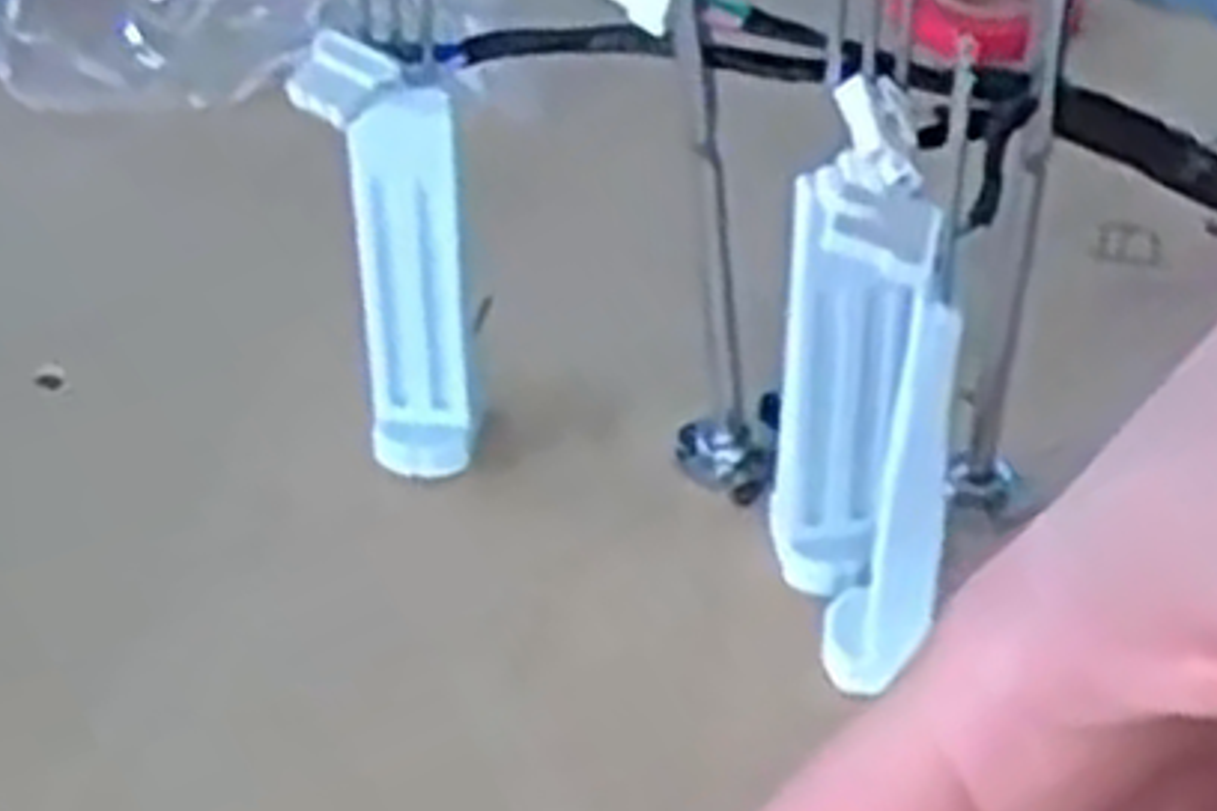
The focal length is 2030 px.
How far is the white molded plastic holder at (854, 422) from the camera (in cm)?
39.0
